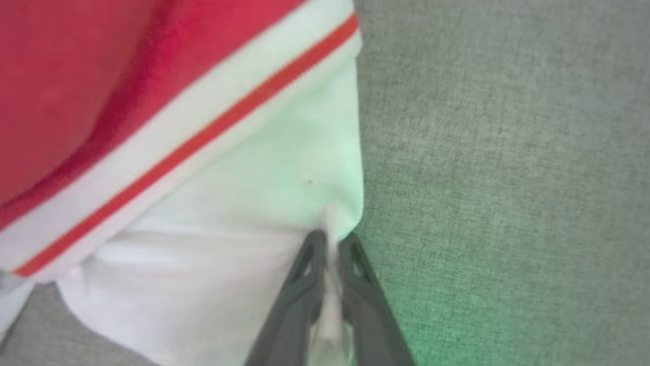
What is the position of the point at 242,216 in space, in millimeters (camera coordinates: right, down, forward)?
(-27, 11, 92)

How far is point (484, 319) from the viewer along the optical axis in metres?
0.107

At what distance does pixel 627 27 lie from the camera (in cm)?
11.4

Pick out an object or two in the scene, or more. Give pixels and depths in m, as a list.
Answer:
- white sleeve (230, 213): 0.092 m

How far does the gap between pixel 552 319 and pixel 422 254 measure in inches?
2.30

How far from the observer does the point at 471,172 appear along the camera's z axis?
109 mm

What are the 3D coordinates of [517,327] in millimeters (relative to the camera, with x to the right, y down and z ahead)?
(75, 56, 107)

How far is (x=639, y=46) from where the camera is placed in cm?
11.4

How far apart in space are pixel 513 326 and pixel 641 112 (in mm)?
104

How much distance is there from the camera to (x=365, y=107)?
0.106m

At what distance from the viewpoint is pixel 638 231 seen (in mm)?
108

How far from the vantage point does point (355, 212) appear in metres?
0.093

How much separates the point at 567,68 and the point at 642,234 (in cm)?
7.4

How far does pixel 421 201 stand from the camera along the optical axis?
0.350ft

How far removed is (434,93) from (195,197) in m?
0.093
